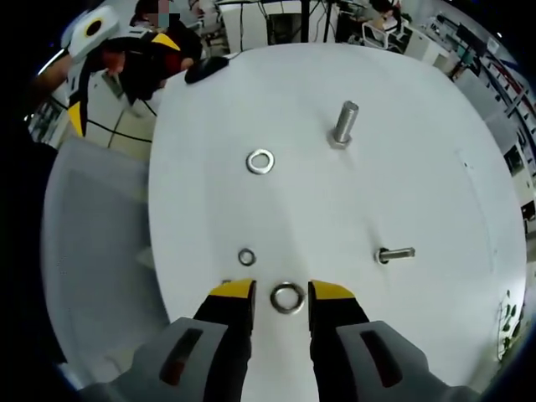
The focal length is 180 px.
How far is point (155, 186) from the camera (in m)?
0.215
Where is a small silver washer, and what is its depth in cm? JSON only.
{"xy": [260, 171], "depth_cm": 21.0}
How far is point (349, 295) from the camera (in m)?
0.081
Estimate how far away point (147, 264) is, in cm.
18.8
